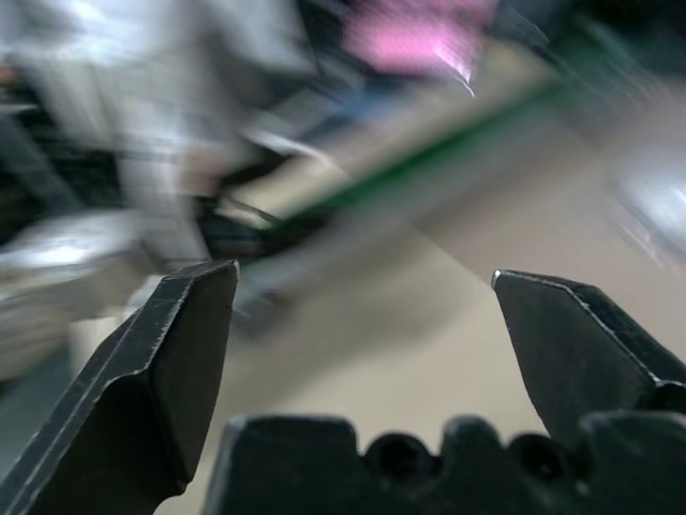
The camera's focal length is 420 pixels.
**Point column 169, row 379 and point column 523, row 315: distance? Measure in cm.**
7.2 centimetres.

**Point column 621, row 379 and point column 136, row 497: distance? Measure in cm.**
7.4 centimetres.

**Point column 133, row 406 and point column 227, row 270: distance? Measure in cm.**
4.0 centimetres.

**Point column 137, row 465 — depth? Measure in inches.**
2.4 inches.

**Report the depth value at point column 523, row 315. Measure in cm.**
9.1 centimetres.

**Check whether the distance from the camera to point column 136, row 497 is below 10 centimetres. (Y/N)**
Y.

